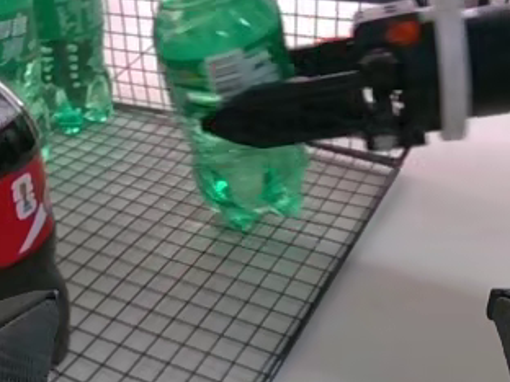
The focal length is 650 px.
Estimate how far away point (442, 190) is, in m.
0.391
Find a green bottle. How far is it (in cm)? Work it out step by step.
Location: (229, 61)
Edges: (160, 70), (285, 46)
Size in the image = sqrt((285 - 160)^2 + (70 - 46)^2) = 127 px
True size ≈ 5.9 cm
Depth = focal length * true size / size in the image = 650 * 5.9 / 127 = 30.2 cm
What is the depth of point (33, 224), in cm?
23.2
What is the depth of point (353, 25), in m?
0.296
